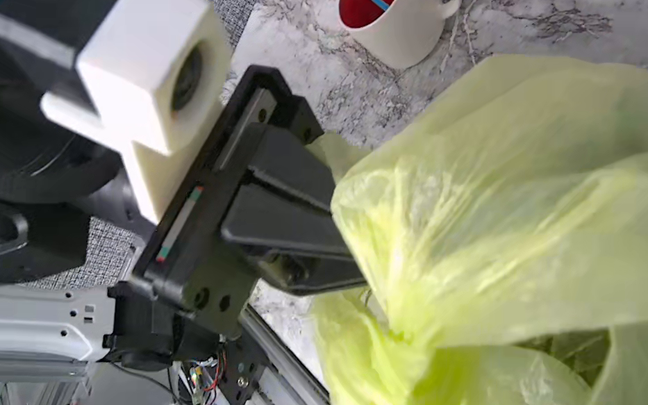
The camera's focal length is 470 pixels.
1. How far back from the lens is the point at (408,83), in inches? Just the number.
19.8
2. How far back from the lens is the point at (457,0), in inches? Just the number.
18.0
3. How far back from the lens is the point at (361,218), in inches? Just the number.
6.0
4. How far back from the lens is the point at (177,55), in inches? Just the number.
4.6
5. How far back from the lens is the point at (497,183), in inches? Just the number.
4.9
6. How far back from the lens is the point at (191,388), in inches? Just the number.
23.8
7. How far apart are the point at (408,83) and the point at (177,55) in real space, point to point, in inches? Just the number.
16.3
